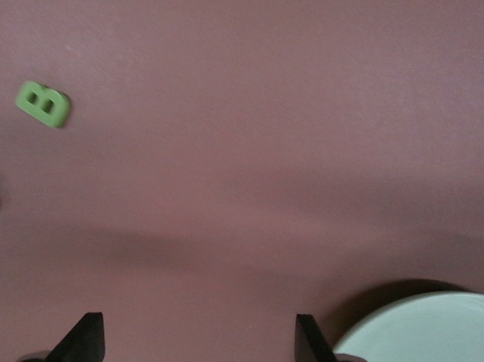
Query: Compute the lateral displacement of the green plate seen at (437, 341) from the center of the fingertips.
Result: right 7.6 inches
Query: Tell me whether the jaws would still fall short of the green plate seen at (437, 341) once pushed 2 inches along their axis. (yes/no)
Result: yes
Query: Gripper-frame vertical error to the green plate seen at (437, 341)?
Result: down 2.4 inches
